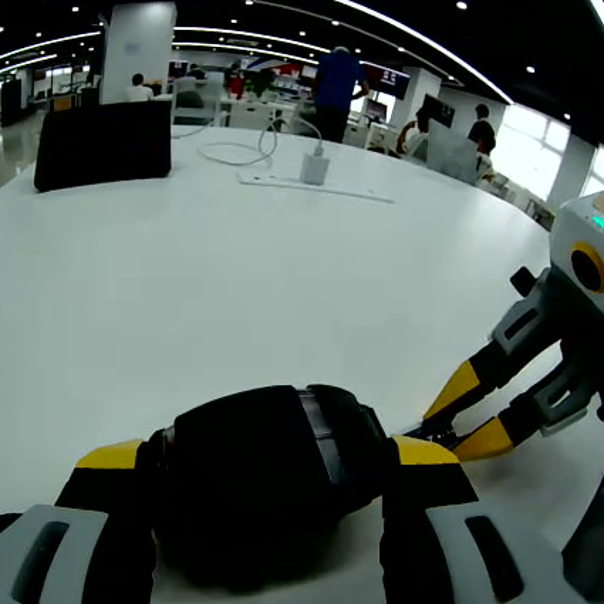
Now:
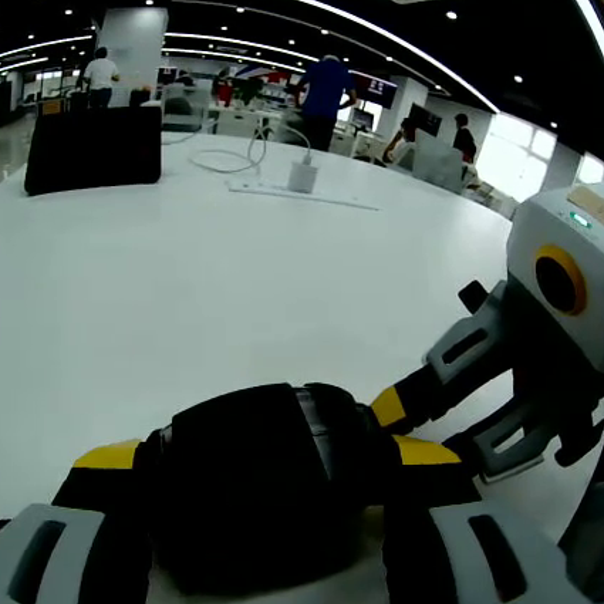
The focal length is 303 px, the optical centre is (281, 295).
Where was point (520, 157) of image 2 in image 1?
[535, 148]
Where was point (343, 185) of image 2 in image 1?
[356, 177]
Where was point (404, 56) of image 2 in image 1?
[415, 46]
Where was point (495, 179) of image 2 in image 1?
[509, 171]
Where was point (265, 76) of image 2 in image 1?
[276, 67]
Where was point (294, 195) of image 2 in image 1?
[307, 187]
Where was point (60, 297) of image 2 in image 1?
[68, 294]
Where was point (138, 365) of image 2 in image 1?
[146, 363]
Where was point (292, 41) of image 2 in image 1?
[302, 33]
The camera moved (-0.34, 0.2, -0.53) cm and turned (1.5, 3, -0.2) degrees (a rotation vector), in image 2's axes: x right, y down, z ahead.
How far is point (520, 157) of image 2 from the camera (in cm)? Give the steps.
In image 1: (535, 148)
Lens distortion: too large to triangulate
Estimated depth ≈ 393.0 cm
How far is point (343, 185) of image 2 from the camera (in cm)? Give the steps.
In image 1: (356, 177)
Lens distortion: too large to triangulate
Estimated depth ≈ 66.3 cm
